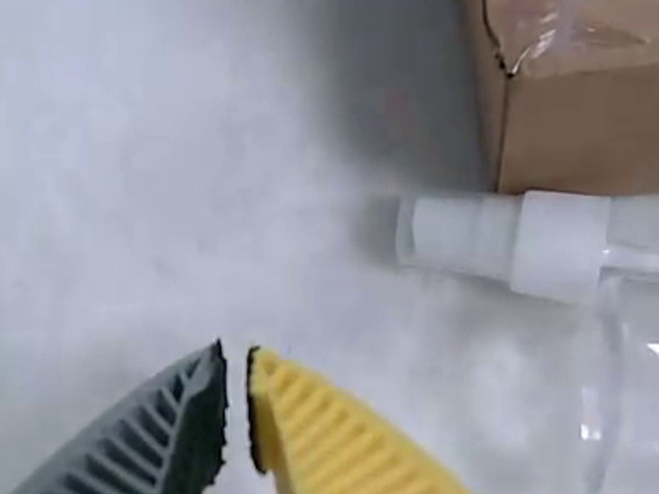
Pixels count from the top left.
### Verify: the spot at pixel (397, 9) has smaller depth from the camera than the spot at pixel (445, 327). Return a boolean.
False

### what is distance of the spot at pixel (472, 43) to the camera
In cm, please. Just the number.
17.5

### Which is nearest the camera out of the spot at pixel (254, 109) and the spot at pixel (312, 435)?
spot at pixel (312, 435)

